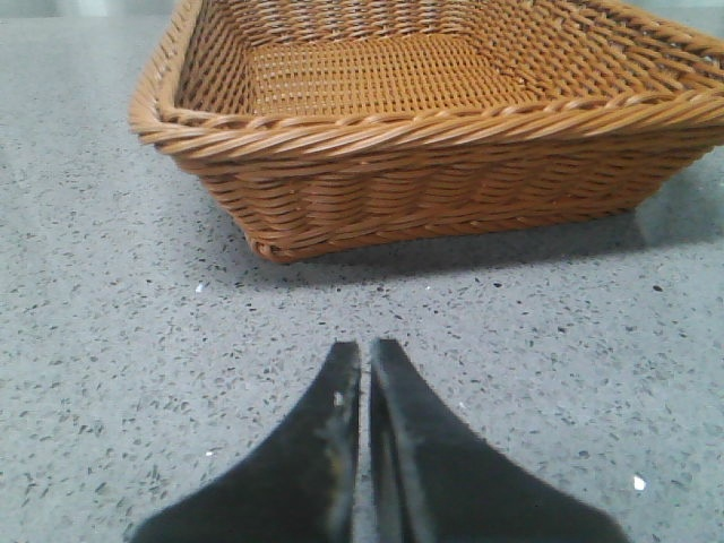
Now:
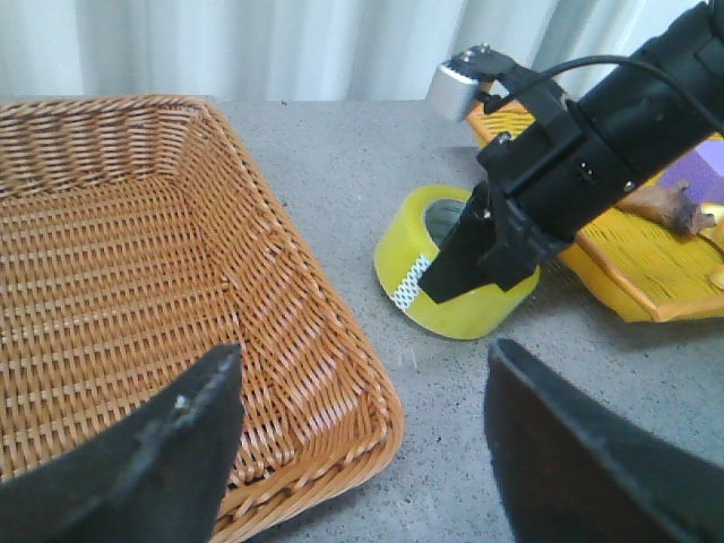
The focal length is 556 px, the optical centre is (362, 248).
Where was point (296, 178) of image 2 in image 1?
hidden
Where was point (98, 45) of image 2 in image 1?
out of view
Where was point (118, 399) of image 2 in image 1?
hidden
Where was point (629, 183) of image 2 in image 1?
moved
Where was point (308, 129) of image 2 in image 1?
hidden
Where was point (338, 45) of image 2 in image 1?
out of view
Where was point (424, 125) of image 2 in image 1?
out of view
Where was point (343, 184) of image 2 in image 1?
hidden
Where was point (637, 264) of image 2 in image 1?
out of view
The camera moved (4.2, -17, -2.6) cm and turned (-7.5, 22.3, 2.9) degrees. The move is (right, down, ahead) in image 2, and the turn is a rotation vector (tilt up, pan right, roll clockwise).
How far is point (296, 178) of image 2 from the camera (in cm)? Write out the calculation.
In image 1: hidden, so can't triangulate
Estimated depth ~ 50.1 cm
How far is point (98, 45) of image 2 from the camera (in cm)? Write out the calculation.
In image 1: out of view, so can't triangulate
Estimated depth ~ 53.4 cm
